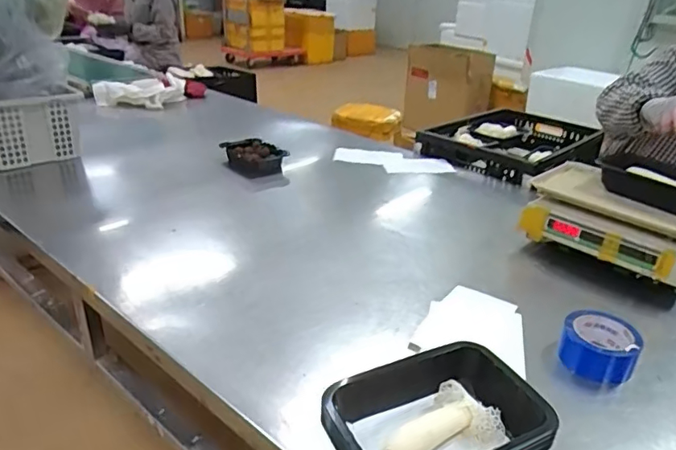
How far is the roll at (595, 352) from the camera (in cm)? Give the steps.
Endpoints: (560, 336), (640, 355)
Actual span: about 12.2 cm
Span in the image = sqrt((640 - 560)^2 + (355 - 336)^2) = 82 px
Focal length: about 510 px
Distance = focal length * actual span / span in the image = 510 * 12.2 / 82 = 75.9 cm
